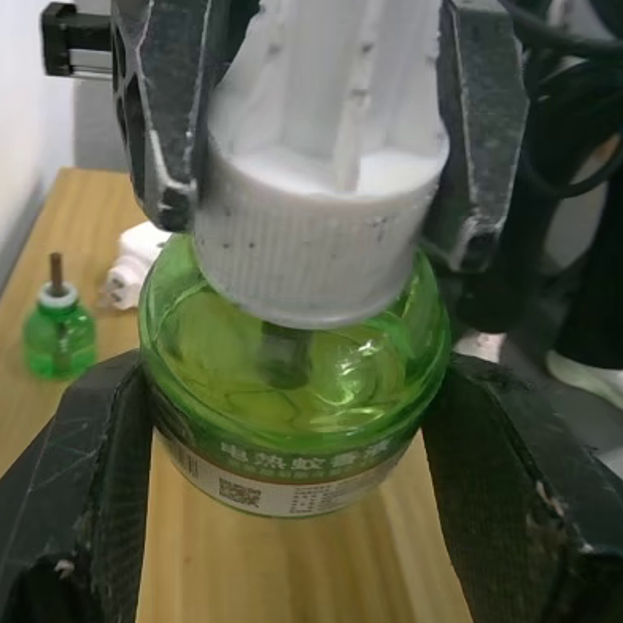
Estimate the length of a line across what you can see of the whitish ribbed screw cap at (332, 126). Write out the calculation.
Actual size ≈ 2.5 cm
Opposite edges: (210, 110), (445, 142)
Apparent size = √((445 - 210)² + (142 - 110)²) = 237 px
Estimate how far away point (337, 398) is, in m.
0.07
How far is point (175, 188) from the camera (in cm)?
6.6
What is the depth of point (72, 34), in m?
0.12
